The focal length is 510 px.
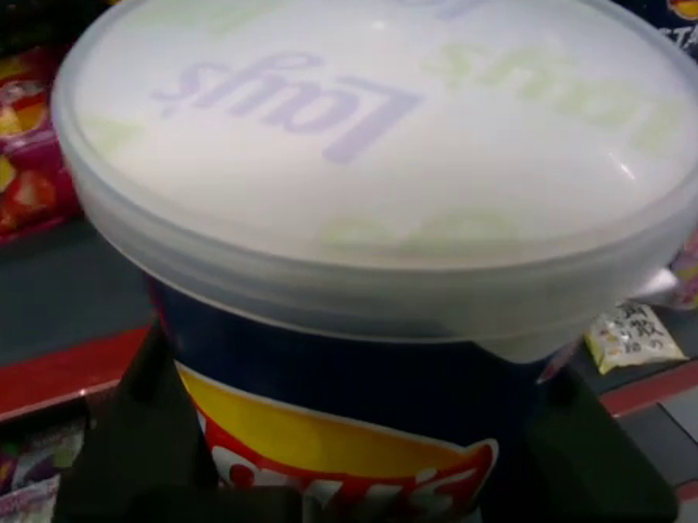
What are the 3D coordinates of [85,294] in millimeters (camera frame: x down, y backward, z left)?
(28, -413, 225)

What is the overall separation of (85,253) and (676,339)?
34.00 inches

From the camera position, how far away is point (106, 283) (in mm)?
424

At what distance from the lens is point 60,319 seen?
391 millimetres

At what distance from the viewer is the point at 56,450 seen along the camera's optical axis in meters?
0.73

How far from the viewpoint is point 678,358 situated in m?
0.81

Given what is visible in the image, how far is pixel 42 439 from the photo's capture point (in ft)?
2.46

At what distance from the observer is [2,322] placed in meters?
0.40

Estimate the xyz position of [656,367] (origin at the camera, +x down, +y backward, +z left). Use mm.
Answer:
(160, -808, -459)

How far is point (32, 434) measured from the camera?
761 mm

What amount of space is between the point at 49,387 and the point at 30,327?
5.8 centimetres

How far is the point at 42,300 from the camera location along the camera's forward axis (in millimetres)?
413
